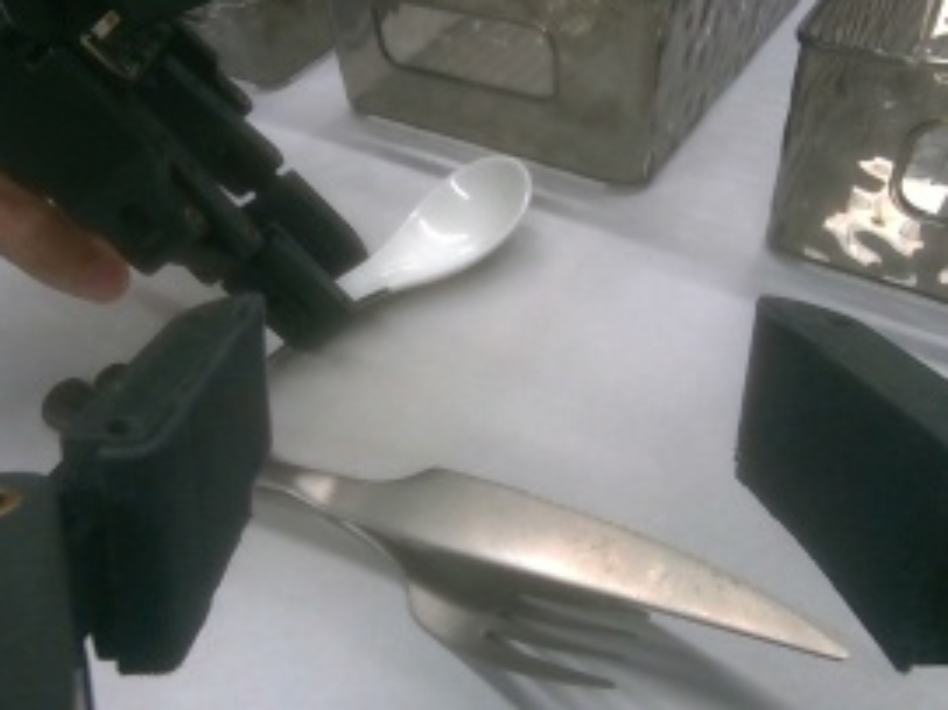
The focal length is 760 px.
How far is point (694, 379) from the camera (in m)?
0.224
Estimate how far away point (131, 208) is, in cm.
18.5
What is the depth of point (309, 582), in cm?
19.4
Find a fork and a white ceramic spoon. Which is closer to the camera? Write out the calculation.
Fork: at (501, 634), depth ≈ 17.8 cm
White ceramic spoon: at (449, 222), depth ≈ 28.1 cm
Compare the depths: 17.8 < 28.1
Closer: fork
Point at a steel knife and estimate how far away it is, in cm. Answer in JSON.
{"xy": [571, 554], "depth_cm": 19.0}
